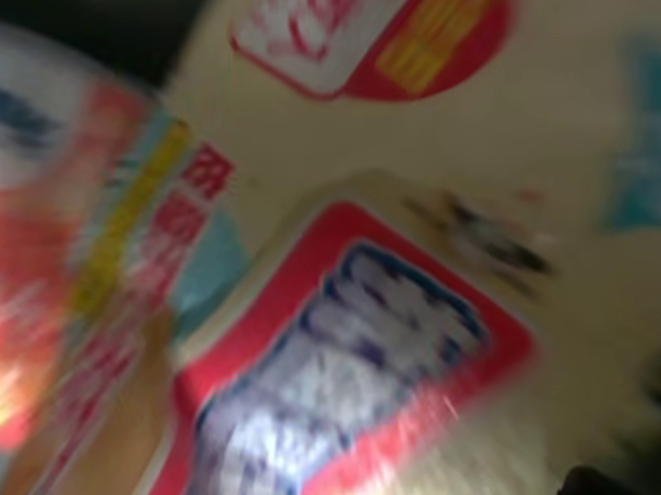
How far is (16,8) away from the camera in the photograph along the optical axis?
115mm

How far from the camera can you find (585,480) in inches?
3.64

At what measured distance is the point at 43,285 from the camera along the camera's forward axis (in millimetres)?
106

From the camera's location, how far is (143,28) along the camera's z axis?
11.9 centimetres

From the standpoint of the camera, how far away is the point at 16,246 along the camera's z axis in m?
0.10

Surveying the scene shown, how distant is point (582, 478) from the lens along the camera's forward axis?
3.69 inches

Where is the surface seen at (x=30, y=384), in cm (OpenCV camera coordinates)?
(-5.4, 2.5, 10.7)

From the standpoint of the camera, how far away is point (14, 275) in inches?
4.09

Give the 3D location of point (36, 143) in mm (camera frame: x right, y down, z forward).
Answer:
(-49, -17, 101)

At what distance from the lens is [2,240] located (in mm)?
102

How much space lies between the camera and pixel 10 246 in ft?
0.34
